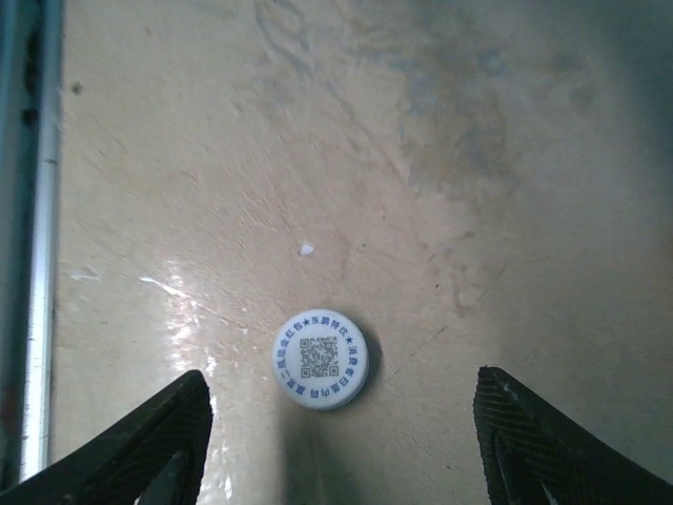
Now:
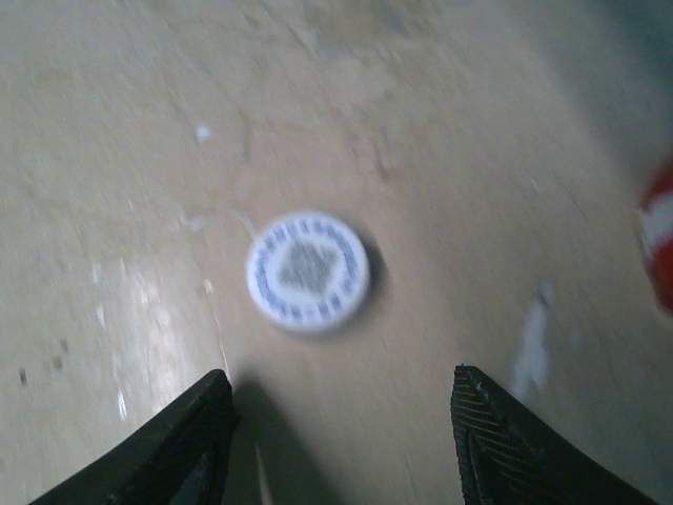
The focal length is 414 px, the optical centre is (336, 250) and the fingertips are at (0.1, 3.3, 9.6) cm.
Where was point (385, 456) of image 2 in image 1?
out of view
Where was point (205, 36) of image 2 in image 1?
[313, 155]
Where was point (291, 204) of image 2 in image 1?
[378, 326]
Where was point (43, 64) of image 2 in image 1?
[173, 164]
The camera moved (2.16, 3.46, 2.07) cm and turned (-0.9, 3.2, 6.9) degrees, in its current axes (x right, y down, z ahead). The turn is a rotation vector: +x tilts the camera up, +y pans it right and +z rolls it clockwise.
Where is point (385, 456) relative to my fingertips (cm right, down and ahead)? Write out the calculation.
Match in image 1: out of view, so can't triangulate
Depth by eye ≈ 9.4 cm
Right of the camera = (x - centre x) * depth / focal length = (385 - 336) * 9.4 / 414 = 1.1 cm
Down from the camera = (y - centre y) * depth / focal length = (456 - 250) * 9.4 / 414 = 4.7 cm
Offset = (right, down, depth) - fingertips = (1.1, 4.7, 9.4) - (0.1, 3.3, 9.6) = (1.0, 1.4, -0.2) cm
Between the fingers? maybe
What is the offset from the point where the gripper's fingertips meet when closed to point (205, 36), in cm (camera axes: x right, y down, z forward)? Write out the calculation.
Match in image 1: (313, 155)
Lens distortion: small
With the camera's turn undone = (313, 155) rotated by (0.9, -3.2, -6.9) degrees = (278, 152)
Disparity in y = 152 - 36 = 116 px
Pixels from centre = 152 - 250 = -98 px
Depth = (focal length * move down - pixels from centre * move ahead) / disparity = (414 * 3.46 - (-98) * 2.07) / 116 = (1432.44 - (-202.86)) / 116 = 1635.3 / 116 = 14.1 cm
Right of the camera = (x - centre x) * depth / focal length = (205 - 336) * 14.1 / 414 = -4.5 cm
Down from the camera = (y - centre y) * depth / focal length = (36 - 250) * 14.1 / 414 = -7.3 cm
Offset = (right, down, depth) - fingertips = (-4.5, -7.3, 14.1) - (0.1, 3.3, 9.6) = (-4.6, -10.6, 4.5) cm
Between the fingers? no
